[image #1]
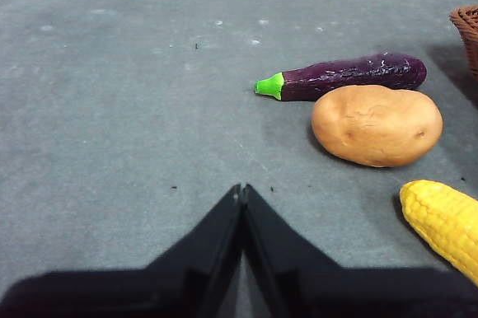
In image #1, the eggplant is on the right.
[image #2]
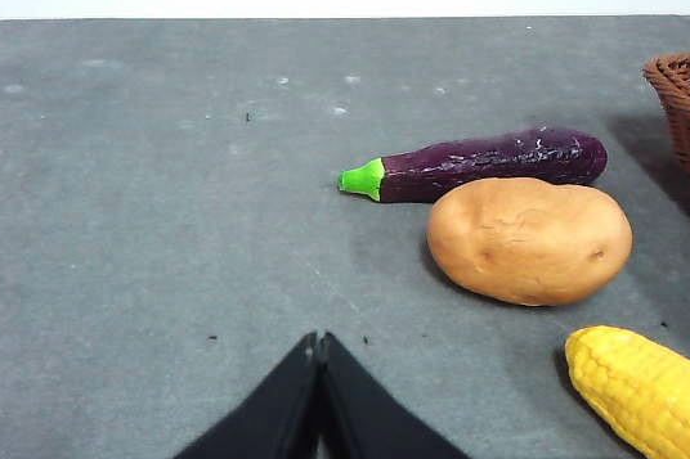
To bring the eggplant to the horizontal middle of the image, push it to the left.
